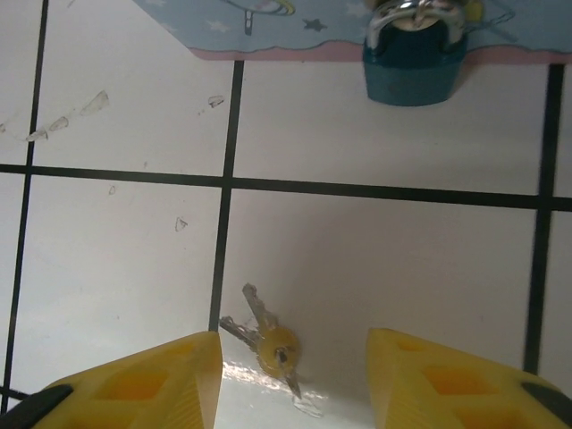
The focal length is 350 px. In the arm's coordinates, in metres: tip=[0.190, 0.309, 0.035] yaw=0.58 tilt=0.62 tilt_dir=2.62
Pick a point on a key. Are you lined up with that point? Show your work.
Key: at (268, 338)
Spot straight below the gripper: (316, 327)
Gap right in the image ~ -0.016 m
Gap up in the image ~ -0.005 m
Image right, in the arm's axes = (cos(yaw), sin(yaw)) = (cos(0.58), sin(0.58)) = (0.836, 0.548)
Image up, in the arm's axes = (-sin(yaw), cos(yaw)) = (-0.548, 0.836)
Move = gap right * image right + gap up * image up = -0.016 * (0.836, 0.548) + (-0.005) * (-0.548, 0.836) = (-0.011, -0.013) m
New position = tip + move = (0.190, 0.309) + (-0.011, -0.013) = (0.179, 0.296) m
Length of the move = sqrt((-0.011)**2 + (-0.013)**2) = 0.017 m
Lined up (within 0.02 m)? 0.017 < 0.02, so yes
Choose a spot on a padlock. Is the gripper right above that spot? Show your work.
Padlock: at (413, 68)
Spot straight below the gripper: (316, 327)
Gap right in the image ~ 0.034 m
Gap up in the image ~ 0.071 m
Image right, in the arm's axes = (cos(yaw), sin(yaw)) = (cos(0.58), sin(0.58)) = (0.836, 0.548)
Image up, in the arm's axes = (-sin(yaw), cos(yaw)) = (-0.548, 0.836)
Move = gap right * image right + gap up * image up = 0.034 * (0.836, 0.548) + 0.071 * (-0.548, 0.836) = (-0.010, 0.078) m
New position = tip + move = (0.190, 0.309) + (-0.010, 0.078) = (0.180, 0.387) m
Length of the move = sqrt((-0.010)**2 + 0.078**2) = 0.079 m
Lined up (within 0.02 m)? 0.079 >= 0.02, so no
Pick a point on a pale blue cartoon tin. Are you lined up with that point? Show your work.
Pale blue cartoon tin: at (313, 21)
Spot straight below the gripper: (316, 327)
Gap right in the image ~ 0.009 m
Gap up in the image ~ 0.087 m
Image right, in the arm's axes = (cos(yaw), sin(yaw)) = (cos(0.58), sin(0.58)) = (0.836, 0.548)
Image up, in the arm's axes = (-sin(yaw), cos(yaw)) = (-0.548, 0.836)
Move = gap right * image right + gap up * image up = 0.009 * (0.836, 0.548) + 0.087 * (-0.548, 0.836) = (-0.040, 0.078) m
New position = tip + move = (0.190, 0.309) + (-0.040, 0.078) = (0.150, 0.387) m
Length of the move = sqrt((-0.040)**2 + 0.078**2) = 0.088 m
Lined up (within 0.02 m)? 0.088 >= 0.02, so no
